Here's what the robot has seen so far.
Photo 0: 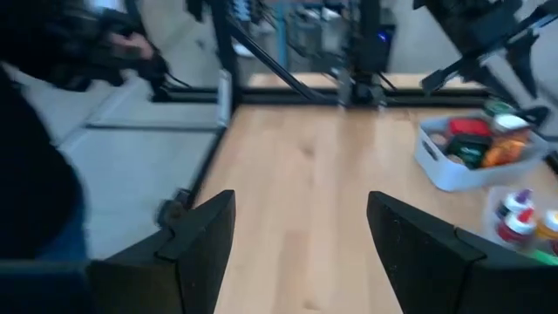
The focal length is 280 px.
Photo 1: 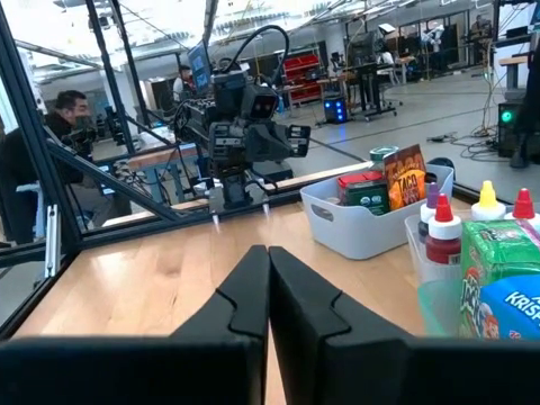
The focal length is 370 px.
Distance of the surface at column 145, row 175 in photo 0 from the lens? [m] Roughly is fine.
The camera sees the surface at column 145, row 175 in photo 0 at a depth of 1.9 metres.
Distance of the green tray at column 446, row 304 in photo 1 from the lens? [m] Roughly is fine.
Measured from the camera, the green tray at column 446, row 304 in photo 1 is 0.3 metres away.
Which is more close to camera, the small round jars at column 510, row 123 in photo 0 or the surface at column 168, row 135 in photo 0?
Measured from the camera, the closer of the small round jars at column 510, row 123 in photo 0 and the surface at column 168, row 135 in photo 0 is the small round jars at column 510, row 123 in photo 0.
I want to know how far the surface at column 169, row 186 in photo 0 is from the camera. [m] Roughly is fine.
Seen from the camera, the surface at column 169, row 186 in photo 0 lies at a depth of 1.8 metres.
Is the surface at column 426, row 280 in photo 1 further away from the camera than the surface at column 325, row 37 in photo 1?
Nope.
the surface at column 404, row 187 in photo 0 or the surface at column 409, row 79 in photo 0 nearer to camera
The surface at column 404, row 187 in photo 0 and the surface at column 409, row 79 in photo 0 differ in depth, and the closer of them is the surface at column 404, row 187 in photo 0.
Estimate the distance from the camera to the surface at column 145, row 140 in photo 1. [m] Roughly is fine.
The range from the camera to the surface at column 145, row 140 in photo 1 is 2.2 metres.
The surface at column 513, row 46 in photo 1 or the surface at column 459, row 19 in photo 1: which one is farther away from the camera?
In terms of distance to the camera, between the surface at column 513, row 46 in photo 1 and the surface at column 459, row 19 in photo 1 the larger belongs to the surface at column 459, row 19 in photo 1.
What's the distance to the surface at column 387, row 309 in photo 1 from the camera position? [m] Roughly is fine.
The distance between the lens and the surface at column 387, row 309 in photo 1 is 0.4 metres.
